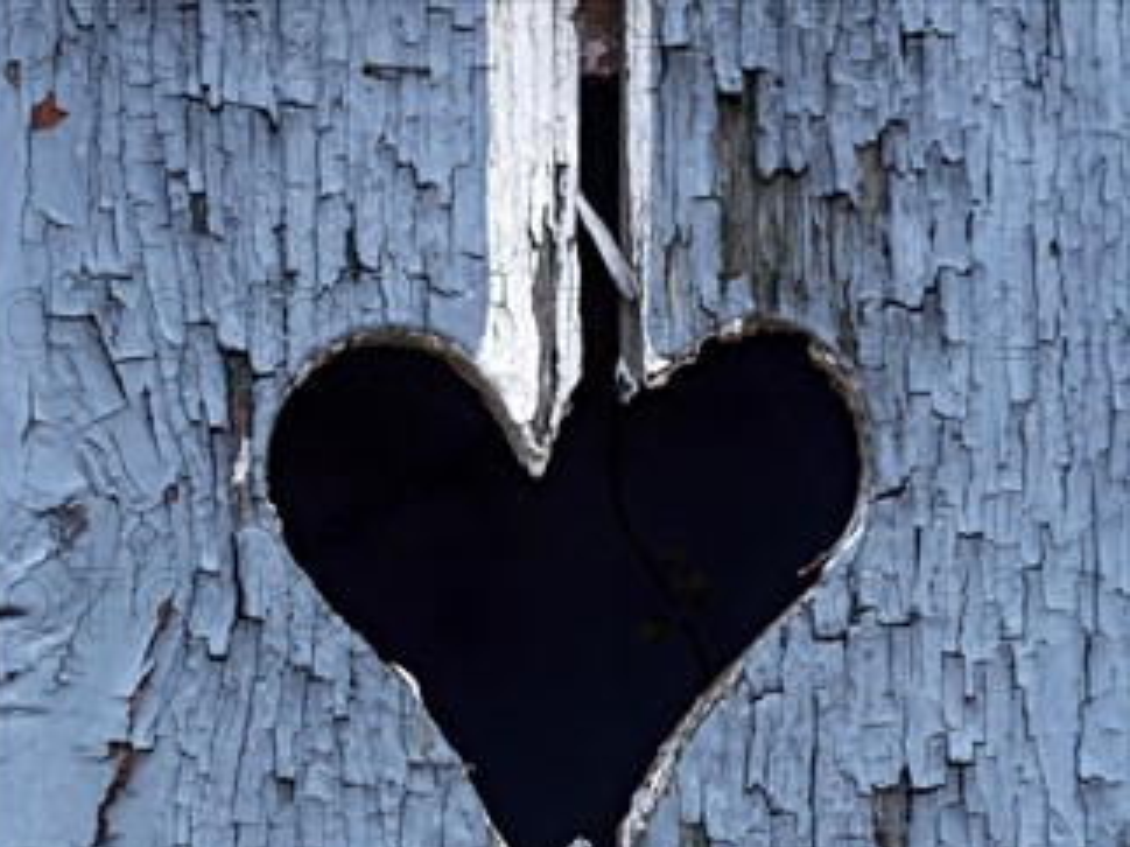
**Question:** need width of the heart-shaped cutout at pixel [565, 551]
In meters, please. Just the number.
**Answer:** 0.107

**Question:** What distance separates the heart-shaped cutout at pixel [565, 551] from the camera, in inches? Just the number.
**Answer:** 32.2

